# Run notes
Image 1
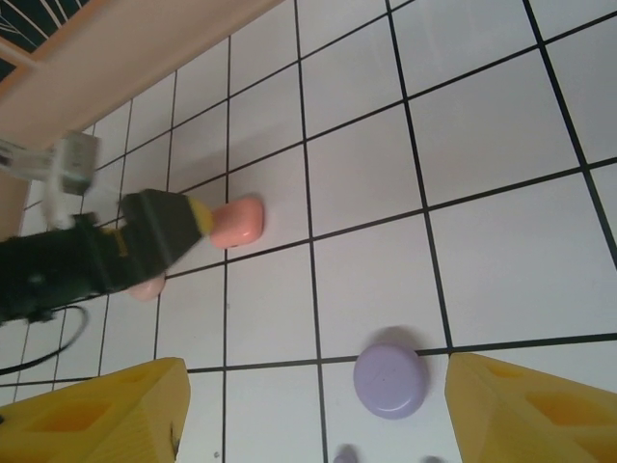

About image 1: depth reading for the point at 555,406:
0.070 meters
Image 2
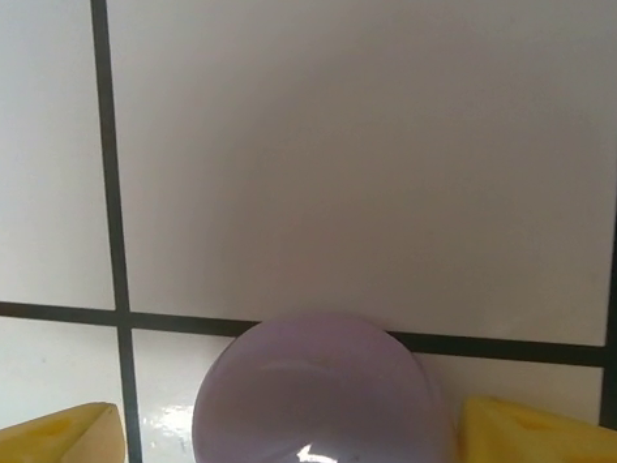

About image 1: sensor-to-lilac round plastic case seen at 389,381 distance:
0.248 meters
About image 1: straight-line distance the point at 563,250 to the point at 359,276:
0.136 meters
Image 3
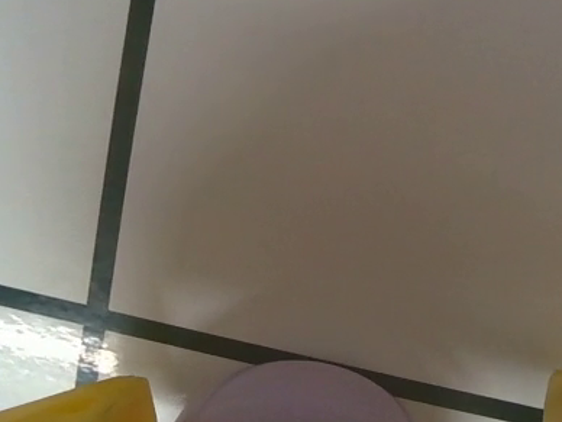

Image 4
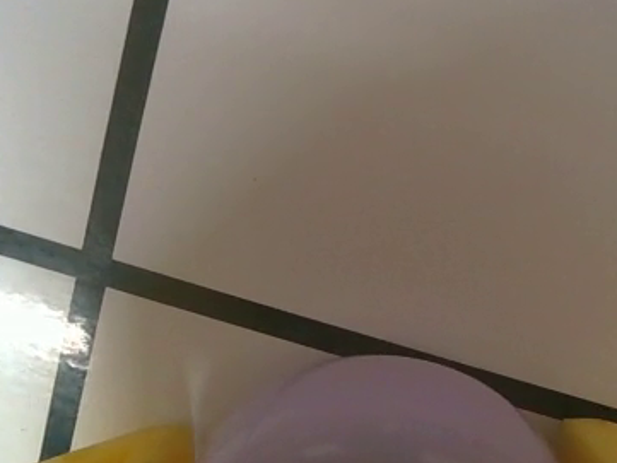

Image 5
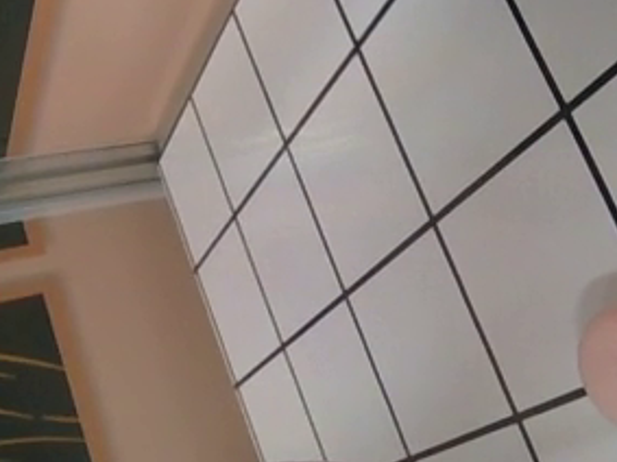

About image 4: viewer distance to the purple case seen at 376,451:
0.074 meters
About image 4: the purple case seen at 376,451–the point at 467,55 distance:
0.046 meters
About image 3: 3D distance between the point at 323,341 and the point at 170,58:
0.055 meters
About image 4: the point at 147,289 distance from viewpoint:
0.090 meters
